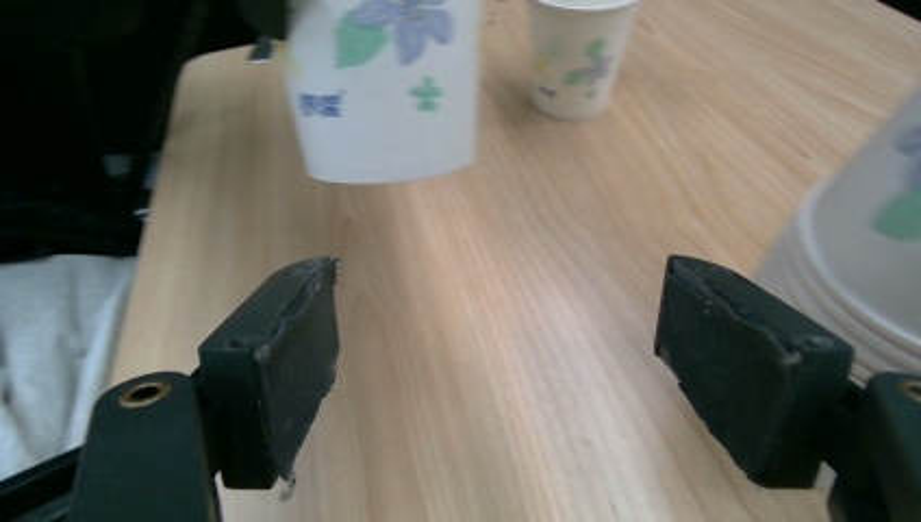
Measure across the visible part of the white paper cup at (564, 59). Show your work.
Real size ≈ 5.4 cm
Endpoints: (533, 59), (620, 59)
Apparent size = 620 - 533 = 87 px
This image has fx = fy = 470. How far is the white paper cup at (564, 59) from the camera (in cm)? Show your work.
Depth = focal length * real size / apparent size = 470 * 5.4 / 87 = 29.2 cm
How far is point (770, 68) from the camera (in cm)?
35.1
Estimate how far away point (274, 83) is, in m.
0.386
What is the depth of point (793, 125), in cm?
30.9
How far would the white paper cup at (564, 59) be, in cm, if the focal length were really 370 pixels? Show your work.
Depth = focal length * real size / apparent size = 370 * 5.4 / 87 = 23.0 cm
